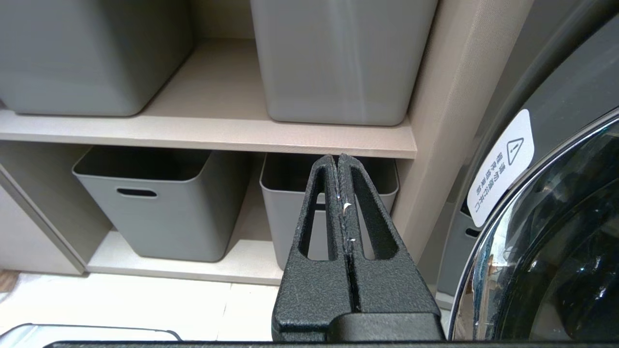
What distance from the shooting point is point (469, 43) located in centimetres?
32.1

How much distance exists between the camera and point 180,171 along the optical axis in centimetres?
88.9

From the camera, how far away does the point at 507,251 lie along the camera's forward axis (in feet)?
0.733

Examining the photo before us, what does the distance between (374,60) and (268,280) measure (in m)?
0.575

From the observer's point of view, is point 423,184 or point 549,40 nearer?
point 549,40

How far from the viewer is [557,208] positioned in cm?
18.7

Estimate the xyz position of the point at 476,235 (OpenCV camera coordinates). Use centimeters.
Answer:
(15.3, 5.7, 28.7)

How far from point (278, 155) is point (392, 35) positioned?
14.71 inches

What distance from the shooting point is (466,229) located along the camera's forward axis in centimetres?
29.2

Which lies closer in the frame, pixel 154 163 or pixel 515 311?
pixel 515 311

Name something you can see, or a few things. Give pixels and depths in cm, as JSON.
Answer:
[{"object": "white label", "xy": [501, 166], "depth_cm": 23.6}]

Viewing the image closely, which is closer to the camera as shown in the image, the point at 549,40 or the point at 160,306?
the point at 549,40

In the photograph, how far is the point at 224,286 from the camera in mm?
783

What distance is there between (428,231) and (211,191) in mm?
431

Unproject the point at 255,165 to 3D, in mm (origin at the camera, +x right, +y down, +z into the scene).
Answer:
(-172, -28, 981)

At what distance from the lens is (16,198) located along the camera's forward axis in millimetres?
596

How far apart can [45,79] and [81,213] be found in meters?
0.384

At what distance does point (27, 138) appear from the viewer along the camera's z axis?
51.4cm
